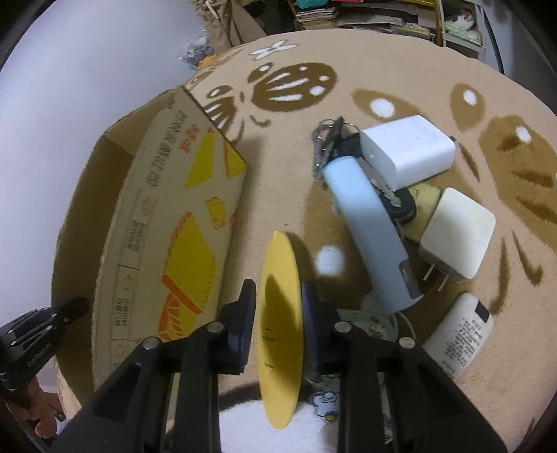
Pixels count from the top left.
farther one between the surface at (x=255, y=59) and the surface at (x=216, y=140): surface at (x=255, y=59)
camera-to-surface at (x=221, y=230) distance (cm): 17.1
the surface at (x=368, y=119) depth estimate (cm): 16.7
